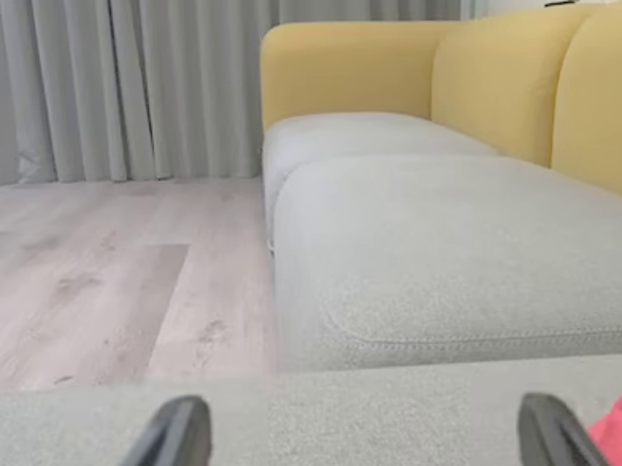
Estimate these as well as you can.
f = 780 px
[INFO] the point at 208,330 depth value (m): 1.73
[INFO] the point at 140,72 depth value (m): 3.76
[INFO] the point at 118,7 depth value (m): 3.70
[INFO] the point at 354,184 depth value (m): 1.30
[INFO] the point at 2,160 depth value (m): 3.78
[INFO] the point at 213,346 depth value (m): 1.63
